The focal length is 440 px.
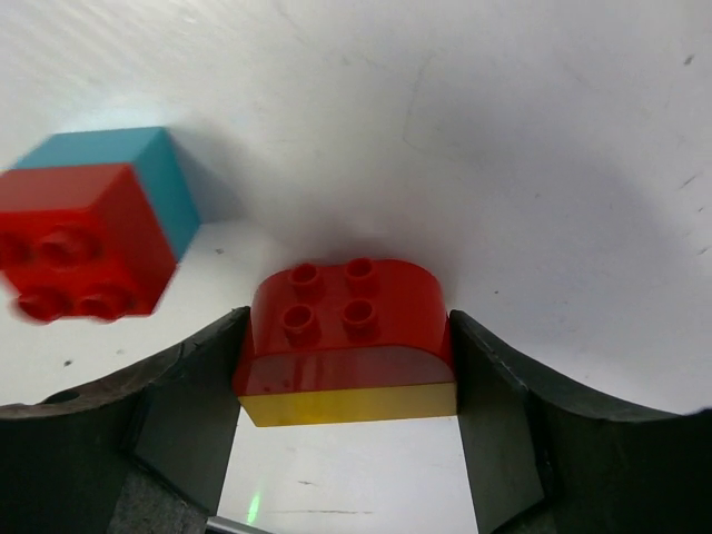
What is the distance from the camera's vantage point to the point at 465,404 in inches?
4.65

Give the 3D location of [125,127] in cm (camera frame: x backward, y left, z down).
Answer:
(-11.2, 6.2, -3.5)

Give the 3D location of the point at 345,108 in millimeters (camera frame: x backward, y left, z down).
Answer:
(-106, 5, -38)

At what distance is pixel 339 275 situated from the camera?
0.13 metres

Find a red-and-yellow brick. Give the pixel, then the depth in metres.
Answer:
(345,334), 0.111 metres

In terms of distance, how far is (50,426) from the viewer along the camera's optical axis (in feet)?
0.18

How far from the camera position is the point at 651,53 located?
9.5cm

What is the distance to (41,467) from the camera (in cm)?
5.4

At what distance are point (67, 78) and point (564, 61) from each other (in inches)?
4.58

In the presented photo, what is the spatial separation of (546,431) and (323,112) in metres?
0.08

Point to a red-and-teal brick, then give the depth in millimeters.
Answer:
(83, 236), 91 millimeters

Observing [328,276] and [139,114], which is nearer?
[139,114]

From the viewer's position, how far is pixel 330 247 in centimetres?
13.6

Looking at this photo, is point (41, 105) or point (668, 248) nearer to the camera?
point (41, 105)

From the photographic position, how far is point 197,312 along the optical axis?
15.8 cm

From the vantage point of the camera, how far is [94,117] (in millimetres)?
110

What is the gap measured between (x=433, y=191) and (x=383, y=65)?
0.04 metres

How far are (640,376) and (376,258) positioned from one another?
0.12m

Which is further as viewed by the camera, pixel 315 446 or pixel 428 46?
pixel 315 446
